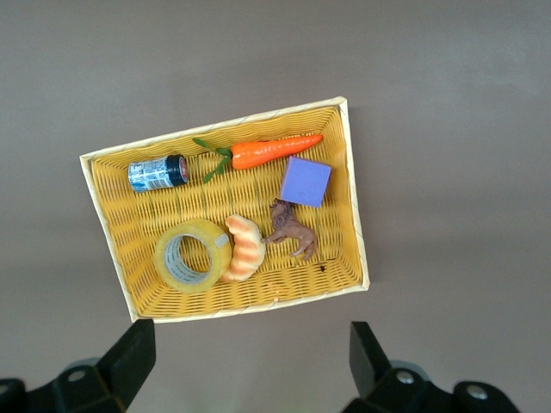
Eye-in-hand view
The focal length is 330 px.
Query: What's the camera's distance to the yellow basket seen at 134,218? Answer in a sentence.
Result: That's 0.556 meters.
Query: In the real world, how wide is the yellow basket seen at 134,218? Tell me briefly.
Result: Approximately 0.382 meters.
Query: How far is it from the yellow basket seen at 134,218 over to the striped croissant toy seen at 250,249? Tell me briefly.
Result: Best guess: 0.203 meters.
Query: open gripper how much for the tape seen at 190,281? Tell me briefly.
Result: Probably around 0.120 meters.
